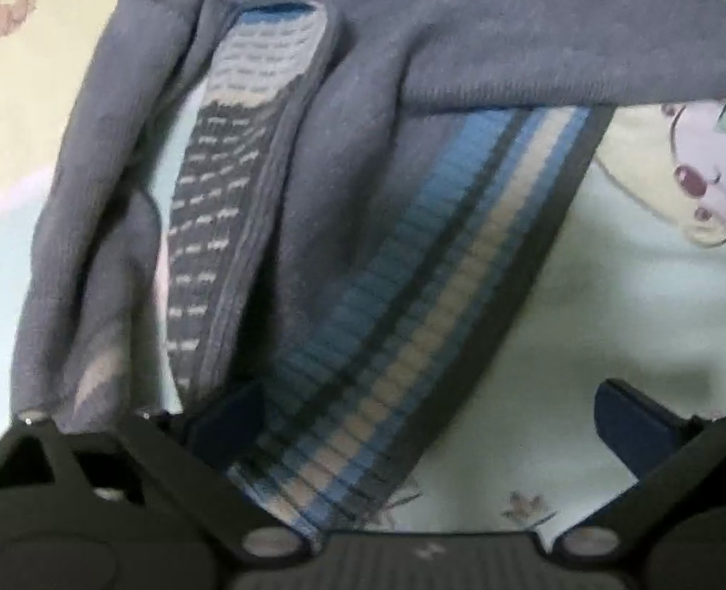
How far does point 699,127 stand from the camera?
211 millimetres

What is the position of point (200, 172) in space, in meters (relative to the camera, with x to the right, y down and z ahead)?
(-0.065, -0.047, 0.205)

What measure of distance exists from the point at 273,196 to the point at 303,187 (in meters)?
0.01

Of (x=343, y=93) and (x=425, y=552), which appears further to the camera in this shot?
(x=343, y=93)

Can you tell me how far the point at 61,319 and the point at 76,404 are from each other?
0.03 meters

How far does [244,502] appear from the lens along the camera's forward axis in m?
0.07

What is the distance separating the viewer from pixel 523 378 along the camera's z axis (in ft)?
0.58

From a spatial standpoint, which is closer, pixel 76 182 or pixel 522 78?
pixel 76 182

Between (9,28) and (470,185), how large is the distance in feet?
1.14

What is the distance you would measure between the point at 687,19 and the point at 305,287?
0.25 meters

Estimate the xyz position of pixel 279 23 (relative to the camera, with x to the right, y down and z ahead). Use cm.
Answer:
(-4.5, -13.1, 24.1)

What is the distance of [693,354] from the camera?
172 millimetres

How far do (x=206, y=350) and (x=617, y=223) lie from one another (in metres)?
0.16

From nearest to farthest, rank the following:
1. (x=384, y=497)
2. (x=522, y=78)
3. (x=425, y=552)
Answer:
(x=425, y=552) < (x=384, y=497) < (x=522, y=78)

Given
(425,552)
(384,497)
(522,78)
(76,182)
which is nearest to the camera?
(425,552)

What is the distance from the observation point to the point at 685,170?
0.20m

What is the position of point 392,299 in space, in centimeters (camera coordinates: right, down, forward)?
(1.0, 0.2, 19.0)

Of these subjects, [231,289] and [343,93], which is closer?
[231,289]

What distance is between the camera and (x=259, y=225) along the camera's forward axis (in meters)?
0.18

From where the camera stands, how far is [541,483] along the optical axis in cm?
16.2

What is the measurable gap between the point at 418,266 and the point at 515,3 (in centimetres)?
15.9

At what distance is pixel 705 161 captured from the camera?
0.20 meters

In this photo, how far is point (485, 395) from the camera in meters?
0.18
